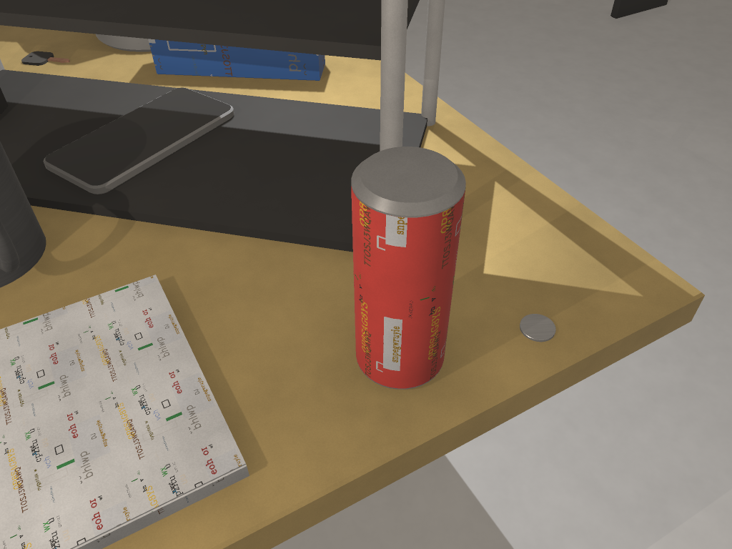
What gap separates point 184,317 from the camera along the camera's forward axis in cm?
40.4

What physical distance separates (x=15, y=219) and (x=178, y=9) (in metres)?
0.176

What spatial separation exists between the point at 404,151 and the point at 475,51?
2169mm

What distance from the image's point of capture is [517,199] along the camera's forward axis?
49.3 centimetres

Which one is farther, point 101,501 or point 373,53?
point 373,53

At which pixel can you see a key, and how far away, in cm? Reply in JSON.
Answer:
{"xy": [41, 58], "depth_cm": 67.5}

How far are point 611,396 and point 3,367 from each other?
108.7 centimetres

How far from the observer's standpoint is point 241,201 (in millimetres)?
480

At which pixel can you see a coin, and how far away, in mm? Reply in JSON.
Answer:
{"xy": [537, 327], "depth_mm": 393}

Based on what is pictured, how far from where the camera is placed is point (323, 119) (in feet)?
1.867

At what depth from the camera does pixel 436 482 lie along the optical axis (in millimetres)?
1067

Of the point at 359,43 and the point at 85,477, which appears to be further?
the point at 359,43

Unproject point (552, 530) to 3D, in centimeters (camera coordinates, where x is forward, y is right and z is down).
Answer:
(100.6, 30.0, 41.2)

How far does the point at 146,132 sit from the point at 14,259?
192mm

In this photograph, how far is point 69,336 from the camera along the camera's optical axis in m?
0.379

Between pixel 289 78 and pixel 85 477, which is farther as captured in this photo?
pixel 289 78

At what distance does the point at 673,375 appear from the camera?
1226 millimetres

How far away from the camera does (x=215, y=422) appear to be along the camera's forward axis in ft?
1.097

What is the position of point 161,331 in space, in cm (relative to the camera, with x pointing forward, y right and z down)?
(38.1, -12.5, 3.5)
